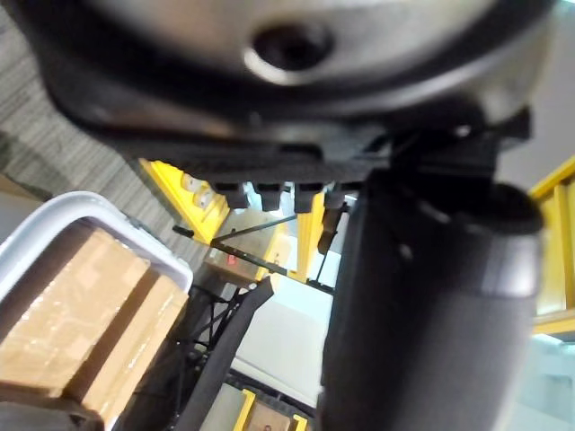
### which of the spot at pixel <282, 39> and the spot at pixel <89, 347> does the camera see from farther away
The spot at pixel <89, 347>.

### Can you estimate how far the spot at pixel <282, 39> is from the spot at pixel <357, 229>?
Approximately 3.2 cm.

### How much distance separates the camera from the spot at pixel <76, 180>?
Approximately 91.0 cm.

